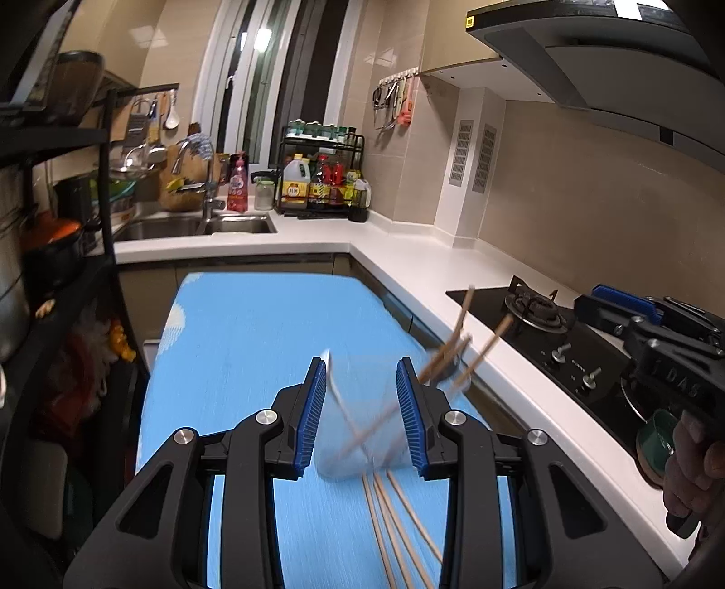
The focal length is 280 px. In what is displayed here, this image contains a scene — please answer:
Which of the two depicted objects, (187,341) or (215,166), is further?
(215,166)

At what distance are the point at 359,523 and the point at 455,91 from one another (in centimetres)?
137.3

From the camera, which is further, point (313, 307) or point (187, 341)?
point (313, 307)

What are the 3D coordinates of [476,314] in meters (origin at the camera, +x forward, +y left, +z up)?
(0.608, -0.264, -0.046)

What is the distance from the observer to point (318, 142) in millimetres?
1151

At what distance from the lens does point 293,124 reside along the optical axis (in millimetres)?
1060

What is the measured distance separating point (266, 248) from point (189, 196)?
569 mm

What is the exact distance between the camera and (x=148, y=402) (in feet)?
0.986

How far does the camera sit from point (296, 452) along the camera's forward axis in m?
0.067

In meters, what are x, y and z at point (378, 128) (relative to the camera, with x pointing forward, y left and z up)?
(1.128, -0.070, 0.771)

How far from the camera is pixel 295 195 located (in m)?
1.174

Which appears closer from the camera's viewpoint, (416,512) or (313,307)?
(416,512)

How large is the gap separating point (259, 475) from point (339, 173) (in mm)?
1363

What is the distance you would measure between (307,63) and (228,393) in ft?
5.084

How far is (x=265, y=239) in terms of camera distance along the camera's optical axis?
0.863 metres

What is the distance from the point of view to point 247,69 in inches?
38.94

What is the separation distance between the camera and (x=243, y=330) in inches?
19.79
